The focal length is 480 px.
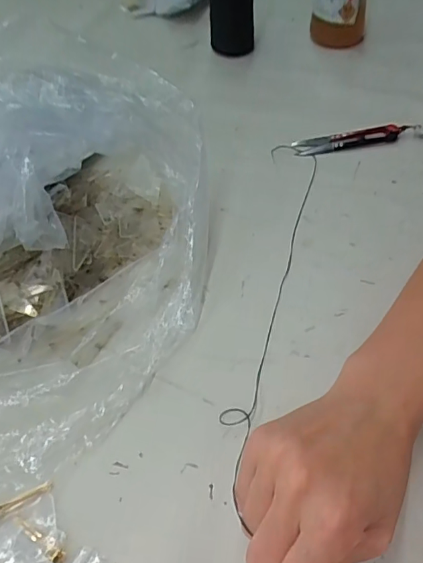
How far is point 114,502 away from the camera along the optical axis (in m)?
0.30

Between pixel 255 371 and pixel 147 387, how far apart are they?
79 mm

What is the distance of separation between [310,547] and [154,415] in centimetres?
15.7

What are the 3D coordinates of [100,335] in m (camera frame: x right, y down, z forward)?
(-0.084, 0.042, 0.369)

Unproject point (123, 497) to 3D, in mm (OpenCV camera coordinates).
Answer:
(-56, 139, 299)

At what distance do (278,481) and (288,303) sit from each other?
0.18 meters

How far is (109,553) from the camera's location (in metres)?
0.28

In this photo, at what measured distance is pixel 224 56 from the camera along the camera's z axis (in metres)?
0.61

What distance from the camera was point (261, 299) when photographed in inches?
15.21

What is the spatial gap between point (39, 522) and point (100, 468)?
0.153 feet

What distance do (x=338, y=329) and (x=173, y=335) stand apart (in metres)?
0.13

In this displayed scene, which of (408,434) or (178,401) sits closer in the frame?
(408,434)

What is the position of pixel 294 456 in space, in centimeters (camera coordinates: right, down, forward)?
(4.0, 8.4, 22.2)

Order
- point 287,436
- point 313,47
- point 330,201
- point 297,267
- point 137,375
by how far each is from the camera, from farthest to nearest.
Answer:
point 313,47 → point 330,201 → point 297,267 → point 137,375 → point 287,436

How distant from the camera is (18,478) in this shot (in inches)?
11.56

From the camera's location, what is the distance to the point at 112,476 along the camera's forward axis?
0.31 m

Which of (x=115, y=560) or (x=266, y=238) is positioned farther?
(x=266, y=238)

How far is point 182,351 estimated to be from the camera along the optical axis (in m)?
0.36

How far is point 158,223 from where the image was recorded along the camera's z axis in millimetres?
436

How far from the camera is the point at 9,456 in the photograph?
30.1 centimetres

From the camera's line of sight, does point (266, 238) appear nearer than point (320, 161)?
Yes

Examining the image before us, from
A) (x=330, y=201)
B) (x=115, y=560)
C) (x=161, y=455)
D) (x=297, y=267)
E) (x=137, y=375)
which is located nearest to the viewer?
(x=115, y=560)

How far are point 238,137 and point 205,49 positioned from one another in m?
0.17
